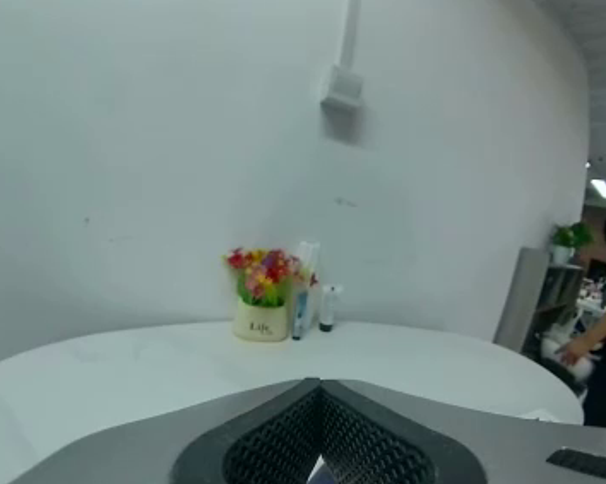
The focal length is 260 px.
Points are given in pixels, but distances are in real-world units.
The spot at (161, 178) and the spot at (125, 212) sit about 11 centimeters from each other.
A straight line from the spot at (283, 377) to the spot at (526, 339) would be 124 centimeters long.
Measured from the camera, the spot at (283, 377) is 43 centimeters away.
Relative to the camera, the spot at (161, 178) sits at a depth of 50 centimeters.
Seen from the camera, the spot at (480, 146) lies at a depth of 78 centimeters.
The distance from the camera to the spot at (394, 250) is 73 centimeters.
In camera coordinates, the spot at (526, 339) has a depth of 95 centimeters.
